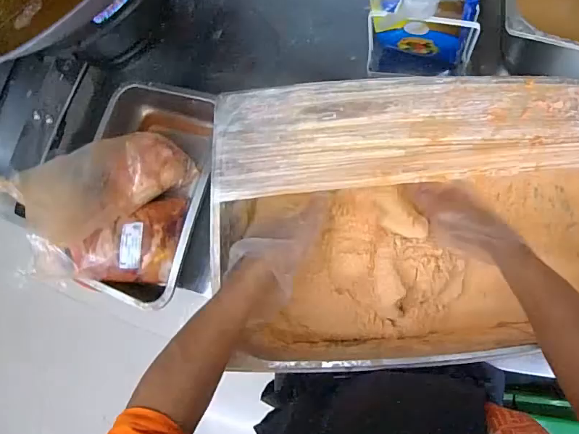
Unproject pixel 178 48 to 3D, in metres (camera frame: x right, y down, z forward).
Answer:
(-0.204, -0.293, 0.731)

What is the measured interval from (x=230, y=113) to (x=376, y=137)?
175 millimetres

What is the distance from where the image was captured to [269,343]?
1.713 ft

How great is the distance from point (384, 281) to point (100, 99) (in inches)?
24.47

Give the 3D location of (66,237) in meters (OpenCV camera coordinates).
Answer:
(-0.326, 0.032, 0.589)

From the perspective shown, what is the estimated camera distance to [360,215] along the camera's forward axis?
555mm

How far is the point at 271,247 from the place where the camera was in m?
0.458

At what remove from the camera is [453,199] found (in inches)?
19.32

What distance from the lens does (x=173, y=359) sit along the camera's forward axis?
37.4 cm

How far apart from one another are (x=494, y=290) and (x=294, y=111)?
1.205 ft

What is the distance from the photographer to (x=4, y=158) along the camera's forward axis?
0.799 m

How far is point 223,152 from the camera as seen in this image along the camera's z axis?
0.510m

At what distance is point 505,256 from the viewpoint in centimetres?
41.8

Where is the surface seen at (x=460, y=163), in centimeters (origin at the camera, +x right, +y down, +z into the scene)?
(18.6, -5.8, 46.0)

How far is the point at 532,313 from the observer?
0.388 metres

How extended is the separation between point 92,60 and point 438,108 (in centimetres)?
61.3
